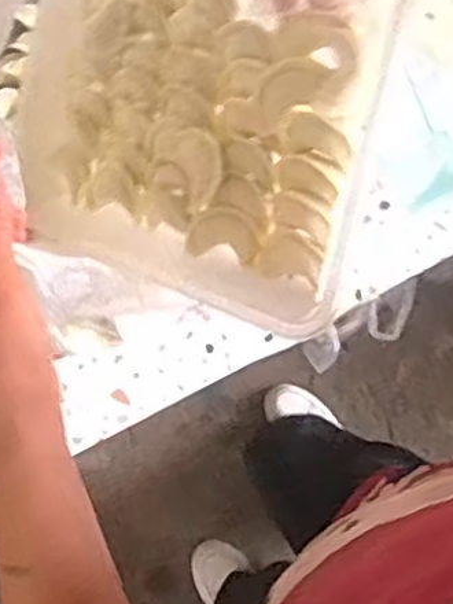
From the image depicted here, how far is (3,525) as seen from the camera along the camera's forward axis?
0.371 meters

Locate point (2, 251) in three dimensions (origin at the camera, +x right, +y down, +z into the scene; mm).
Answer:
(-102, -23, 356)

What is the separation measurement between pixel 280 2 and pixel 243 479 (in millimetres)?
1072

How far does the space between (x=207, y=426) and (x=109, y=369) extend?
75.8 cm

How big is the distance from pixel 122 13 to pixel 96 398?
0.330m

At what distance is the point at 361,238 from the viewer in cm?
76.1

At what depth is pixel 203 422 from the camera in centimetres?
144.7

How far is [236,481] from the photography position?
1463 mm

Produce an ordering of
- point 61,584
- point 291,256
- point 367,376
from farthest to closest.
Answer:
point 367,376 → point 291,256 → point 61,584

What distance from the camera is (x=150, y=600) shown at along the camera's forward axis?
150.0 centimetres

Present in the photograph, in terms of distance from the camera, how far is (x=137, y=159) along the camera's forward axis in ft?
1.859

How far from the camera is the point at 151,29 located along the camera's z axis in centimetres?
56.0

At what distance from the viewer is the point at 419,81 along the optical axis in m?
0.742

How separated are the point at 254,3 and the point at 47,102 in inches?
7.48

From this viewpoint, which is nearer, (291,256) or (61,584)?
(61,584)

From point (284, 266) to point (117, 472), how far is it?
40.02 inches

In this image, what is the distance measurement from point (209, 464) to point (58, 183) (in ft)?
3.044

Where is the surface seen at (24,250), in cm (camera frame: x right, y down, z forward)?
(-10.4, -2.7, 40.6)

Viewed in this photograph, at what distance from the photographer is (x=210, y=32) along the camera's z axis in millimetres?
527

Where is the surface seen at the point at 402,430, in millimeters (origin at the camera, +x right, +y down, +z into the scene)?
(307, 223, 1506)

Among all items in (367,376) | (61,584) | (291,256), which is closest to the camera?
(61,584)

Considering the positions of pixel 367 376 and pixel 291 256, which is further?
pixel 367 376
